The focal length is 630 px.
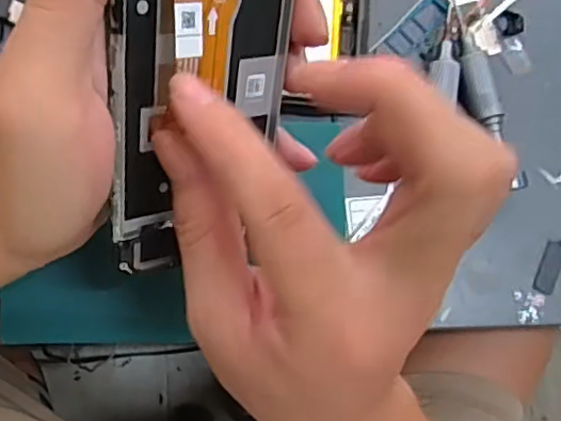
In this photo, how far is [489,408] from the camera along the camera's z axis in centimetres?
56.8

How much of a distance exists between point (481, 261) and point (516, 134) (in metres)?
0.070

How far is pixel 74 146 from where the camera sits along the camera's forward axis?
189 mm

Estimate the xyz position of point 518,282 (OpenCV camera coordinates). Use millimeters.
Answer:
(116, 40, 360)

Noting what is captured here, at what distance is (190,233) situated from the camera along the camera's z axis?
0.721ft

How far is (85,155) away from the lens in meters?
0.195

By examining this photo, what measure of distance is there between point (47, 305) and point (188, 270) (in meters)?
0.095

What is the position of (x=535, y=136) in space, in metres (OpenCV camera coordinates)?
(0.127, -0.036, 0.377)

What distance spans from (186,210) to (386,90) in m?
0.077

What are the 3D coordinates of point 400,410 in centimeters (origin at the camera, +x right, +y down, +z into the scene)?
(4.8, 8.7, 28.4)

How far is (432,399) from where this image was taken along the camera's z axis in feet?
1.840

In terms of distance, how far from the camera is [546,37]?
388 millimetres

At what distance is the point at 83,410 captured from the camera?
3.110 ft

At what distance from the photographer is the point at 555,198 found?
14.70 inches

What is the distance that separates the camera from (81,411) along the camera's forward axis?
0.947 meters
